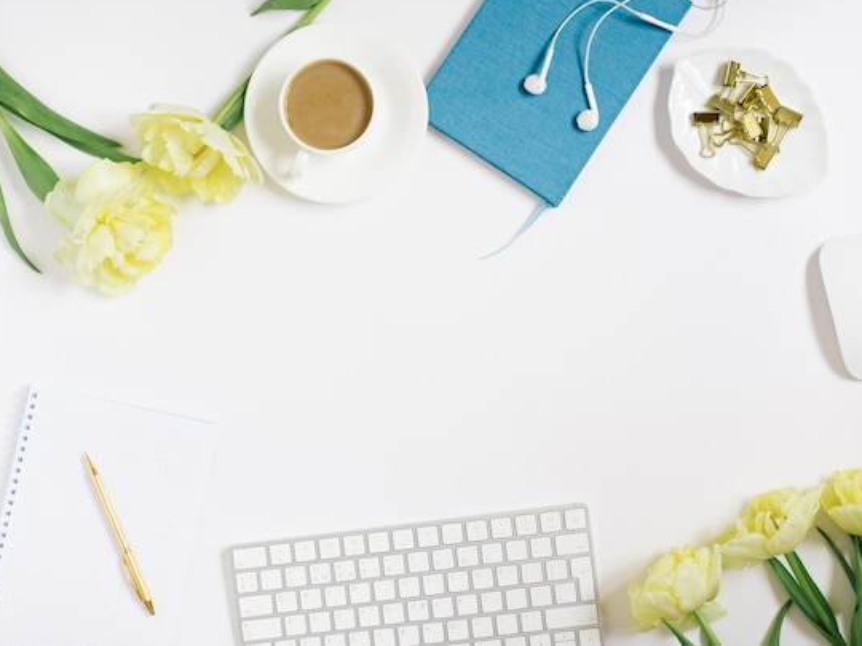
Could you tell me whether the white saucer at pixel (382, 133) would fit into a gap 10 inches wide?
yes
Do you know how wide the white coffee cup is (inches)?
2.8
What's the span of the gold pen along its longest direction (inches)?
5.2
